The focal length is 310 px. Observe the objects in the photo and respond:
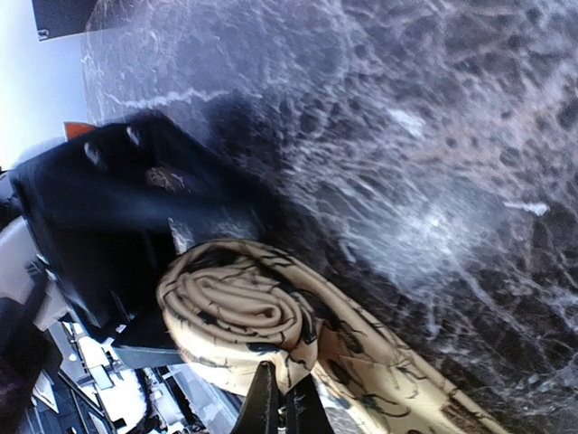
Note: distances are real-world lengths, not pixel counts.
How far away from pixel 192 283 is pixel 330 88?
2.77 inches

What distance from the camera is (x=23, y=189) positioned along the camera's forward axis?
0.291 feet

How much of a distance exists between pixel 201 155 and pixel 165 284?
48 mm

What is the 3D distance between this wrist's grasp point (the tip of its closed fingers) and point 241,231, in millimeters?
61

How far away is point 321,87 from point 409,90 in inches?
0.97

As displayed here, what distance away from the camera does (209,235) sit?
0.512 feet

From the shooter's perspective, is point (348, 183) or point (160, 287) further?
point (160, 287)

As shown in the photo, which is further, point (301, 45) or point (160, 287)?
point (160, 287)

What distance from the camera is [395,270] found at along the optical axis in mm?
74

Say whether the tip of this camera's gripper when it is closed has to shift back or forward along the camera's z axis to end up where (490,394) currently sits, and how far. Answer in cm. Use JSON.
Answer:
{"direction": "back", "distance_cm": 3.6}

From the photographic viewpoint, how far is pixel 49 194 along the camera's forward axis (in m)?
0.082

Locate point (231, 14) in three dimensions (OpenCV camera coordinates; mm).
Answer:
(-17, -69, 89)

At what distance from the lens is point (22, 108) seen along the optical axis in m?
0.433

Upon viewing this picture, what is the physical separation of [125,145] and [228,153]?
42 mm

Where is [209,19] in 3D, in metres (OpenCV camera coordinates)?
(-0.028, -0.076, 0.100)

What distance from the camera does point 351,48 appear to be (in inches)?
2.45

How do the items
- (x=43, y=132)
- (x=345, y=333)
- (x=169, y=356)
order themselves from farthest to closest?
(x=43, y=132) → (x=169, y=356) → (x=345, y=333)

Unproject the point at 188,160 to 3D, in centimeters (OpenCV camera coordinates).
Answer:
(-3.4, -2.1, 10.9)

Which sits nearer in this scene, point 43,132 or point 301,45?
point 301,45

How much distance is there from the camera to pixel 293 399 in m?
0.071

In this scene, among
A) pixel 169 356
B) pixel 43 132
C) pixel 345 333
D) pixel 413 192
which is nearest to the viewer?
pixel 413 192

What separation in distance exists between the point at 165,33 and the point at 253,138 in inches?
3.50

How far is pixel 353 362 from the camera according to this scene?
0.084 metres

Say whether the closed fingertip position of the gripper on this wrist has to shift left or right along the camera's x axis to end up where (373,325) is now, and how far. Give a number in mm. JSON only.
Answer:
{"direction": "right", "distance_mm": 26}

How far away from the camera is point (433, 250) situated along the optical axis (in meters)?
0.063

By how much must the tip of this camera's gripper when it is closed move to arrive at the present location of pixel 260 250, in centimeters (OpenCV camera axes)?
(-0.7, -4.1, 1.0)

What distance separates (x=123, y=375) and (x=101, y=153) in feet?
12.533
